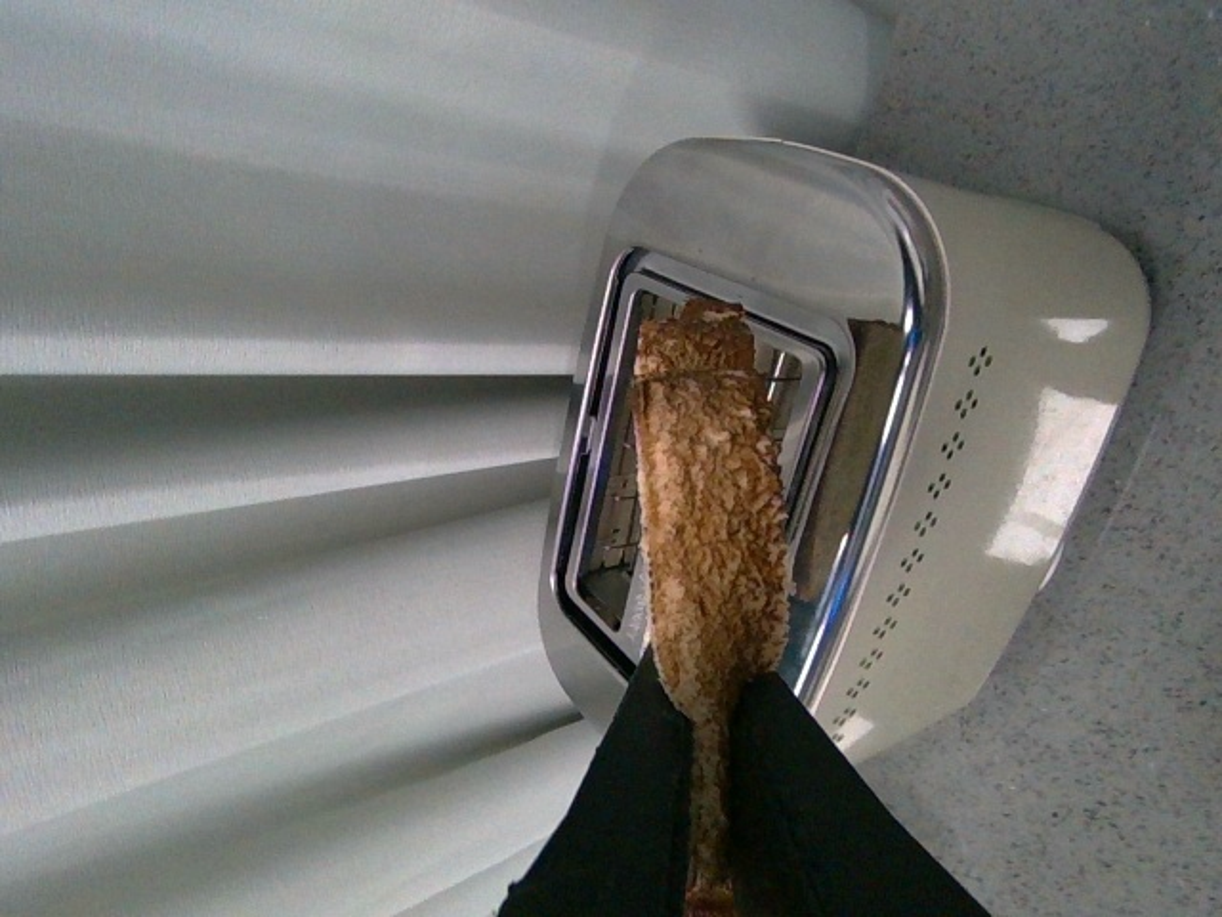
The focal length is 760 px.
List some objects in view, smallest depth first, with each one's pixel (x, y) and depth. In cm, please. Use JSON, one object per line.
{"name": "cream metal toaster", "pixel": [948, 371], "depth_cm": 21.1}
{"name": "white curtain", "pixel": [294, 295], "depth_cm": 33.1}

